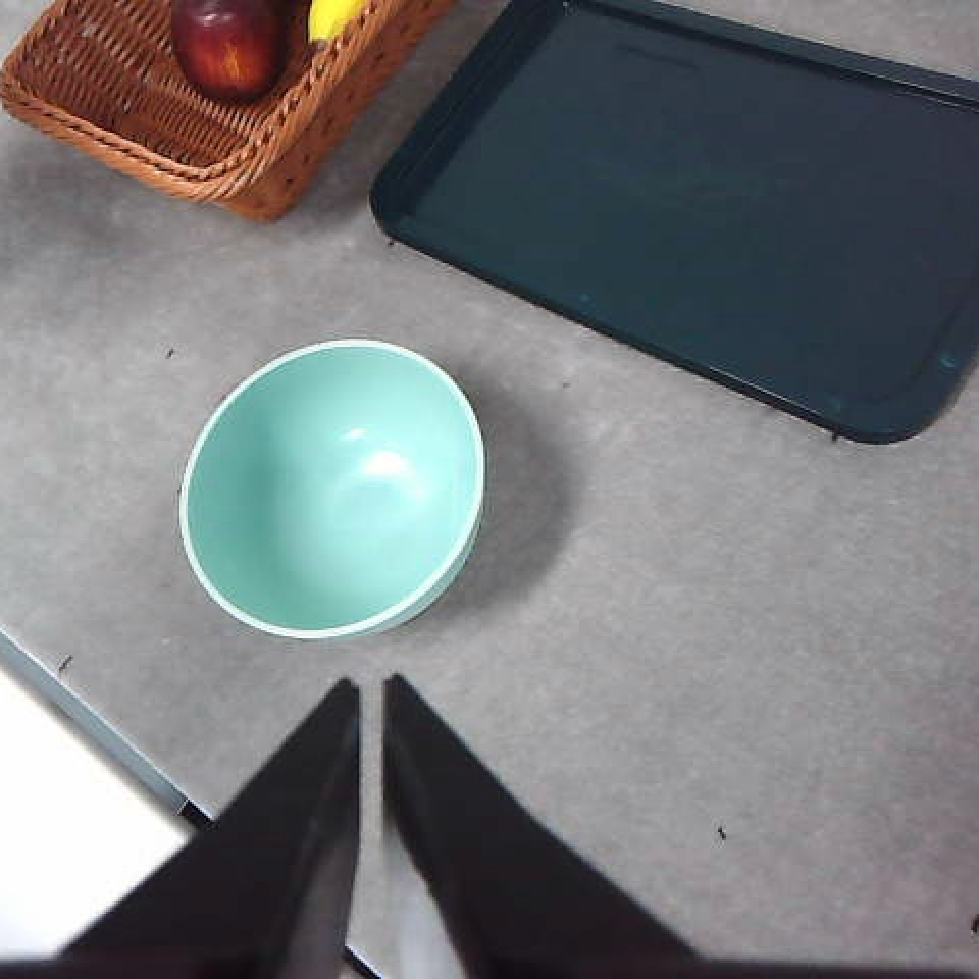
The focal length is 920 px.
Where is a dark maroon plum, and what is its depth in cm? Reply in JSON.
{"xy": [227, 43], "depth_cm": 46.7}
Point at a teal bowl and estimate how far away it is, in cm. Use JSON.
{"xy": [333, 484], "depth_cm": 40.2}
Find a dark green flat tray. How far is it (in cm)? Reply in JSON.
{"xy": [698, 207], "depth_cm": 39.6}
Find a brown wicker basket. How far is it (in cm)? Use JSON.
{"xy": [137, 113], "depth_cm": 52.5}
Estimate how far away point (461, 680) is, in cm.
35.4
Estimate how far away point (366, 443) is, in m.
0.40
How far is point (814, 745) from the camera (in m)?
0.31
